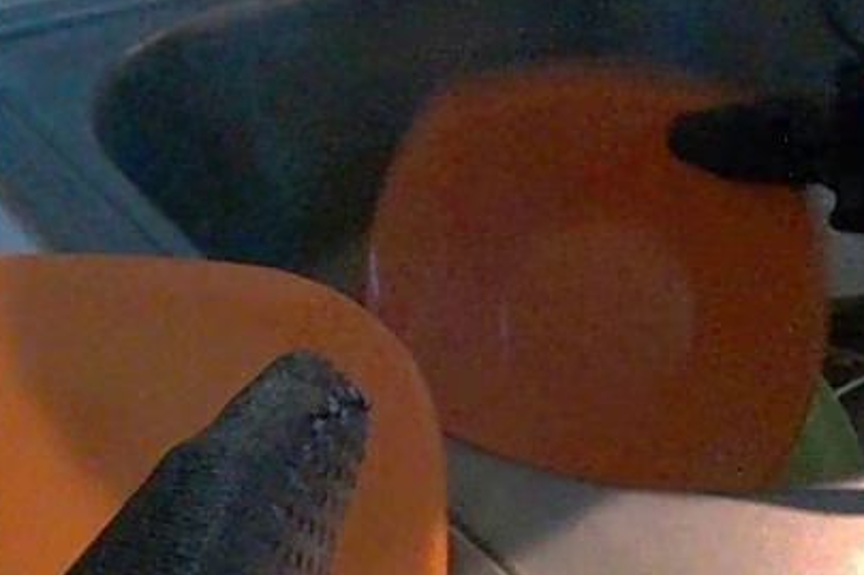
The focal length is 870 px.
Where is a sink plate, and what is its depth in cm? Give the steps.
Pixel: (593, 270)
Endpoints: (371, 241), (826, 306)
Apparent span = √((826 - 371)² + (306 - 241)²) = 460 px
Actual span ≈ 15.0 cm
Depth = focal length · actual span / apparent span = 870 · 15.0 / 460 = 28.4 cm
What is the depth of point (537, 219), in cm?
31.6
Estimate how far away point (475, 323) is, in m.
0.293
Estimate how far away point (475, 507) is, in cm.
18.5
